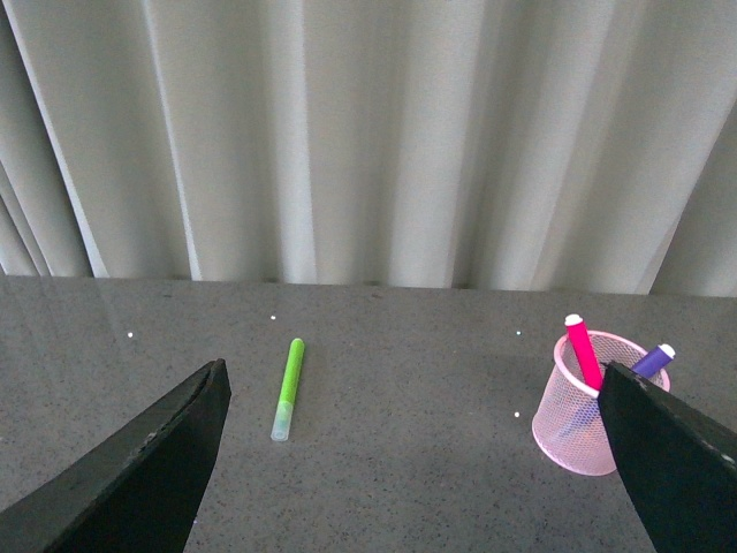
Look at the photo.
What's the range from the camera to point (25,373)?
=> approx. 474 millimeters
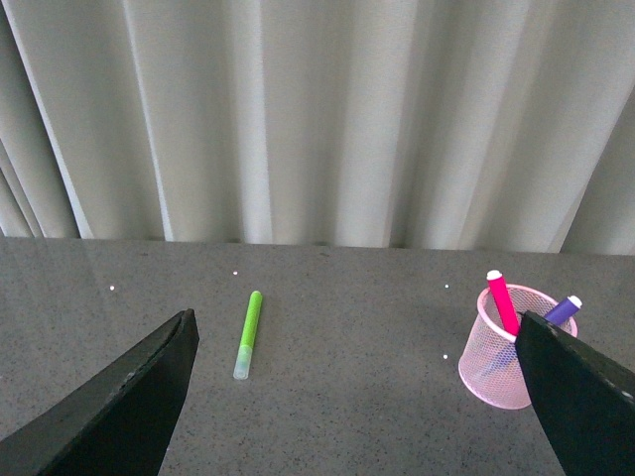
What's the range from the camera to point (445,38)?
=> approx. 509 millimeters
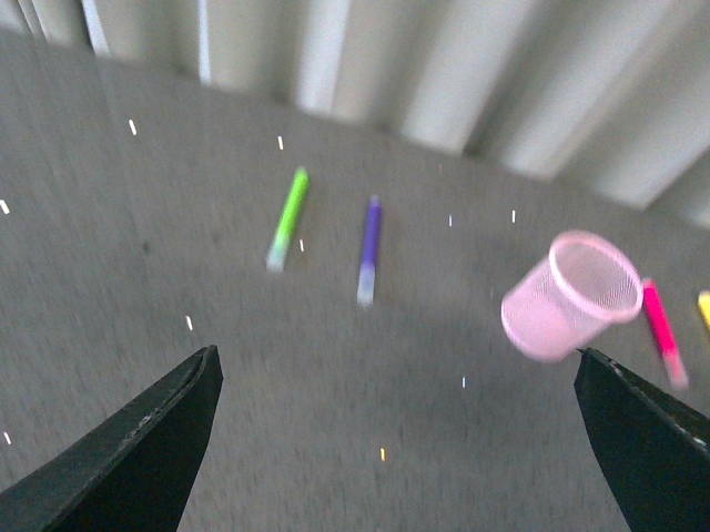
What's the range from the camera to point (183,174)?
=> approx. 469 millimeters
